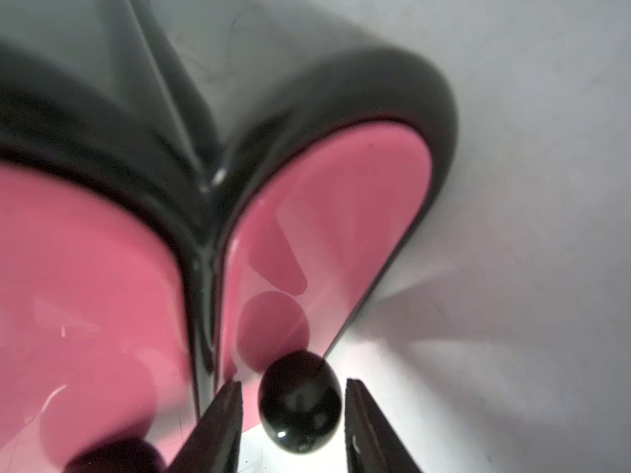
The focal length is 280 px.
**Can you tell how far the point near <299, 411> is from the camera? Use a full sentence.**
From the lens, the point near <299, 411> is about 0.087 meters away.

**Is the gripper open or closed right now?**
The gripper is open, with a gap between its fingers.

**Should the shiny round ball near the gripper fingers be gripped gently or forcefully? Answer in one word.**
Gently

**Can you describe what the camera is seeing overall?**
A glossy object with rounded pink panels and thick black edges fills the left and upper part of the view, next to a plain pale grey surface. Two shiny dark balls sit against the pink panels, one near the bottom centre and one partly cut off at the lower left. Dark gripper fingers reach in from the bottom edge.

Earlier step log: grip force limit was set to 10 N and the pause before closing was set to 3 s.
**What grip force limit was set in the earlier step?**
The grip force limit was set to 10 N.

